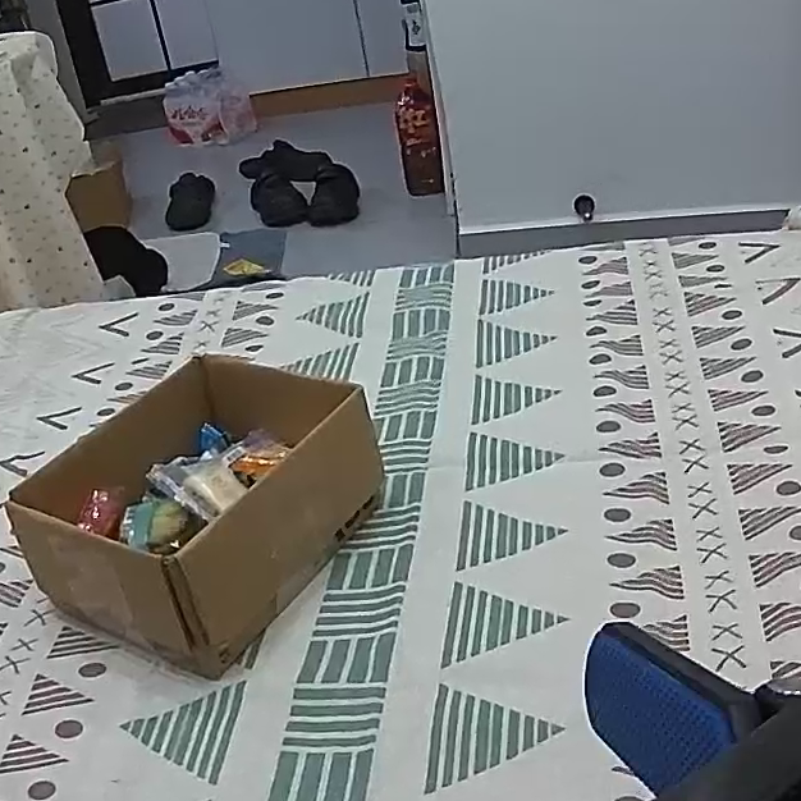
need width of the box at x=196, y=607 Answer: 23 centimetres
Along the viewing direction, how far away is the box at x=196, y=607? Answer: 51 centimetres
